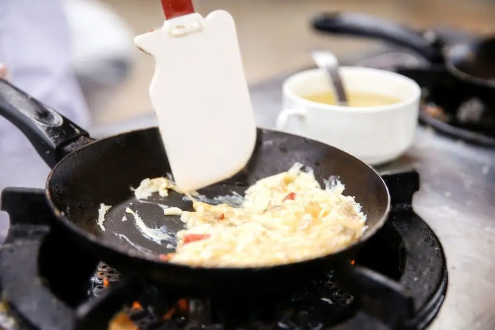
Question: Quick one: the white ceramic bowl or the scrambled egg at (271, 225), which is farther out from the camera? Answer in a sentence.
Answer: Between the scrambled egg at (271, 225) and the white ceramic bowl, the object deeper in the scene is the white ceramic bowl.

Question: Quick one: the metal spoon or the black pan handle at (379, 32), which is farther out from the camera? Answer in a sentence.
Answer: Between the black pan handle at (379, 32) and the metal spoon, the object deeper in the scene is the black pan handle.

Question: Quick one: the pan rim at (186, 267) or point (154, 159), which is farther out from the camera? Answer in a sentence.
Answer: Between point (154, 159) and the pan rim at (186, 267), the object deeper in the scene is point (154, 159).

Question: Quick one: point (479, 108) or point (410, 244), which is farther out from the camera? Answer in a sentence.
Answer: Between point (410, 244) and point (479, 108), the object deeper in the scene is point (479, 108).

